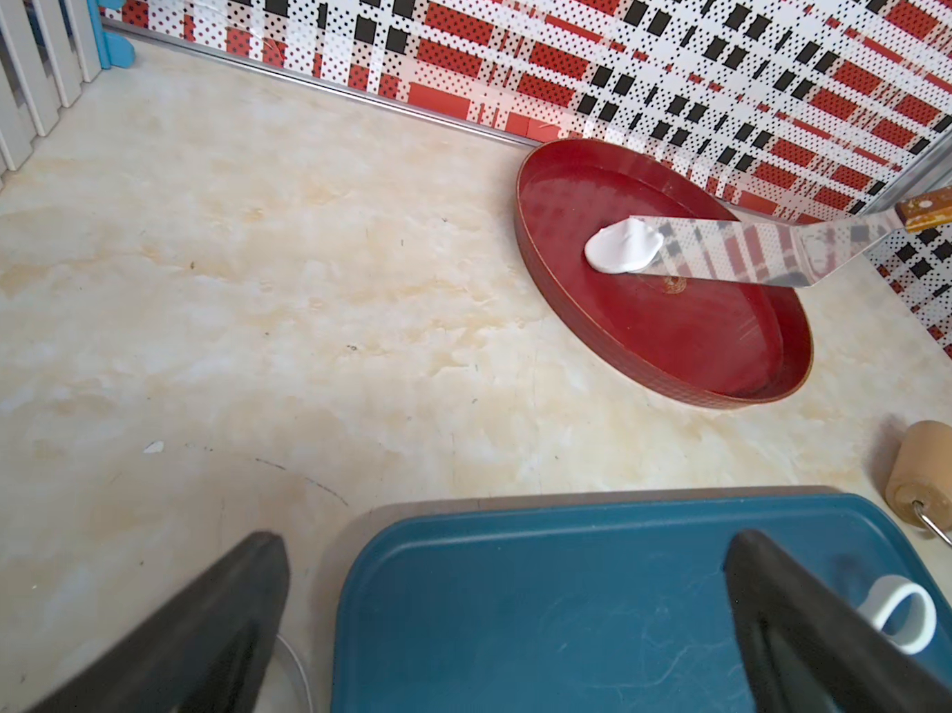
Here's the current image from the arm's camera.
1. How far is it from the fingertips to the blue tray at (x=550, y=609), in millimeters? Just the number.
149
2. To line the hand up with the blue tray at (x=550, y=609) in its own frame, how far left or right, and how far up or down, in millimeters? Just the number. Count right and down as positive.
[23, 131]
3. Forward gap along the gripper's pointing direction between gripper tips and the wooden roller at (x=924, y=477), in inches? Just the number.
7.3
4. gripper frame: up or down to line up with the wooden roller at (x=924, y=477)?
down
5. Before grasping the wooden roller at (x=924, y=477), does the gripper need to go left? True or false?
false
